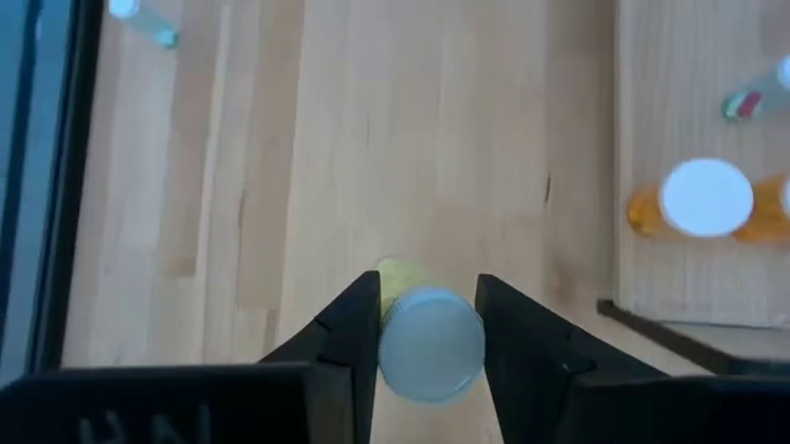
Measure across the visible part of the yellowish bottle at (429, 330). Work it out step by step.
Actual size ≈ 2.3 cm
Opposite edges: (381, 331), (482, 330)
Apparent size = √((482 - 381)² + (331 - 330)²) = 101 px
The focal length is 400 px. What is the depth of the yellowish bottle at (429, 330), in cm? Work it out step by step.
Distance from the camera = focal length · actual size / apparent size = 400 · 2.3 / 101 = 9.1 cm
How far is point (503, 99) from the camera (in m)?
0.359
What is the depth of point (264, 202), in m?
0.391
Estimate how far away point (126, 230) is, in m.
0.415
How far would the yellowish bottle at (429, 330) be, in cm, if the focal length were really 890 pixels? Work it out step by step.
Distance from the camera = focal length · actual size / apparent size = 890 · 2.3 / 101 = 20.3 cm
